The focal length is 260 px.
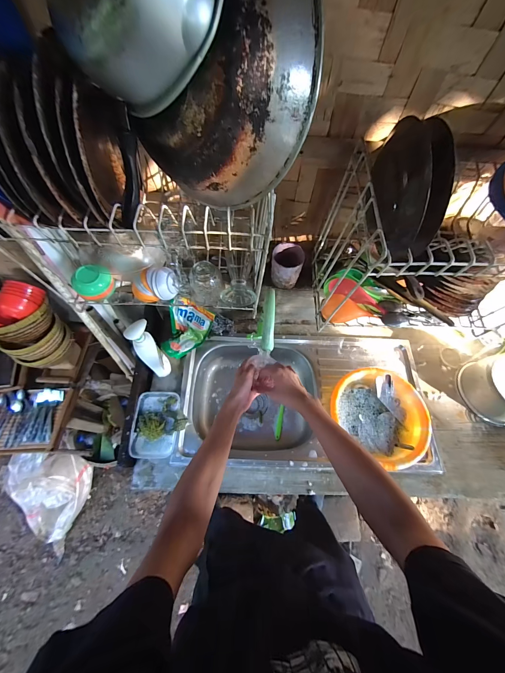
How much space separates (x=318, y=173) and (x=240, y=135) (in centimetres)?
32.2

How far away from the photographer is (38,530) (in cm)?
132.4

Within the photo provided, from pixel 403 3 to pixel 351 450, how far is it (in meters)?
0.64

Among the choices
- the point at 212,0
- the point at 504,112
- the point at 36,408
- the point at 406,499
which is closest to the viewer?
the point at 212,0

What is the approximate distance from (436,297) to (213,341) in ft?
2.09

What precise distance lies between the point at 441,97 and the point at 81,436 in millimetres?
1577

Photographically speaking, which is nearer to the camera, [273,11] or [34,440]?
[273,11]

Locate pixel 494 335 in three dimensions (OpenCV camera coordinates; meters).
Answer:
(0.679, -0.005, 0.722)

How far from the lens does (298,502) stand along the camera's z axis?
4.002ft

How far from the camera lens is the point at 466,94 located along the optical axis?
406 mm

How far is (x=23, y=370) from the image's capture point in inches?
39.49

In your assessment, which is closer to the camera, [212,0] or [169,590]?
[212,0]

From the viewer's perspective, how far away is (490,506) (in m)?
1.40

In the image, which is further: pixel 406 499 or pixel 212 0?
pixel 406 499

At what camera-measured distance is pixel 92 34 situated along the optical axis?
21.0 centimetres

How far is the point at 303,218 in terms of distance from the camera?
629 mm

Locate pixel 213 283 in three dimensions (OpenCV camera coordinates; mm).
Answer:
(-83, -114, 550)

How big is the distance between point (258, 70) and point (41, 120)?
231 millimetres

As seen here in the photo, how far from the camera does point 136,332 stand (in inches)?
24.45

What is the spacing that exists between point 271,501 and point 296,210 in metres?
1.28

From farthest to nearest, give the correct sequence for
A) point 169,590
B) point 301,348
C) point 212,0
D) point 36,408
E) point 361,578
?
point 361,578
point 36,408
point 301,348
point 169,590
point 212,0

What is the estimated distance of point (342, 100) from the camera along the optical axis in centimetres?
41.5

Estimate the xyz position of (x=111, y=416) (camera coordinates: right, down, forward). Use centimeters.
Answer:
(-65.9, 37.3, 121.5)
